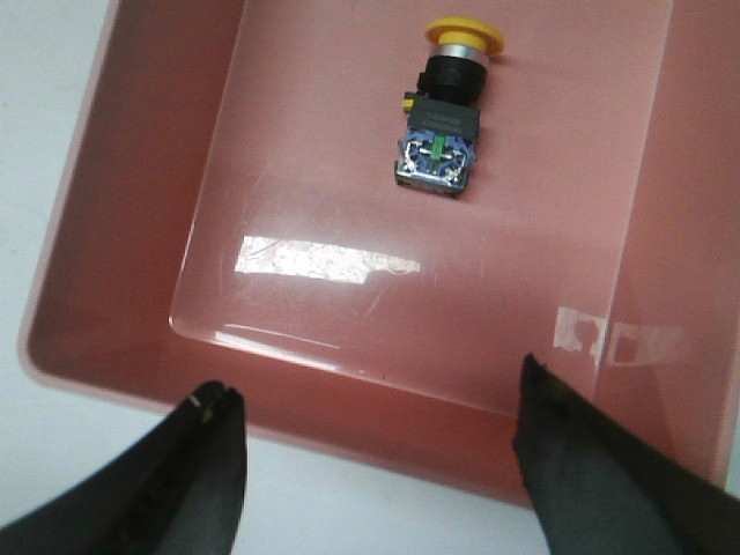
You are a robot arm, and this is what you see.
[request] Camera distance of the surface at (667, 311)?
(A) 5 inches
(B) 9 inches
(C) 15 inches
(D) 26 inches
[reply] B
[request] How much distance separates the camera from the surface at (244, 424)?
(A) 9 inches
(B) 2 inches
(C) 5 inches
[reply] C
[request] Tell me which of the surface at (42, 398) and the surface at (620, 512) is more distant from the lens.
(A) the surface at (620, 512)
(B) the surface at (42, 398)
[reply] B
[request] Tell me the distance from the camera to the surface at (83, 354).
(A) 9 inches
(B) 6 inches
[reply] A
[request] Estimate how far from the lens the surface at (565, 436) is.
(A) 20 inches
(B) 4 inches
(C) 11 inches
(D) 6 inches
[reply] B
